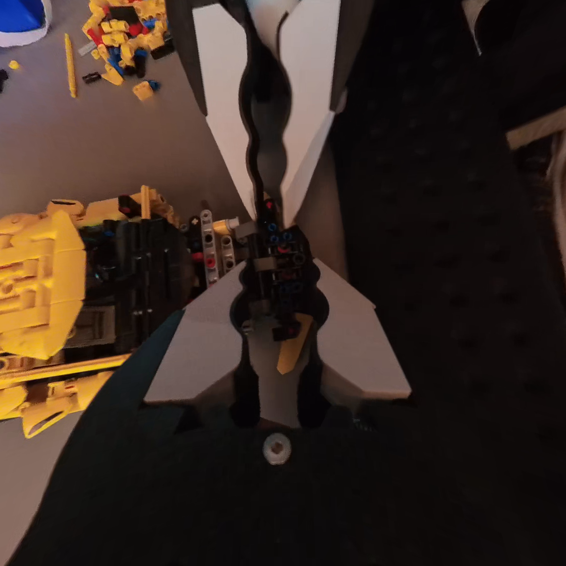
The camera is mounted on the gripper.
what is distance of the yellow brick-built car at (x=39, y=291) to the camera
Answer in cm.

10.6 centimetres.

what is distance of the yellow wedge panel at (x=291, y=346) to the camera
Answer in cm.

14.5 centimetres.

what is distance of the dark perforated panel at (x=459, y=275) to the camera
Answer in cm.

12.7 centimetres.

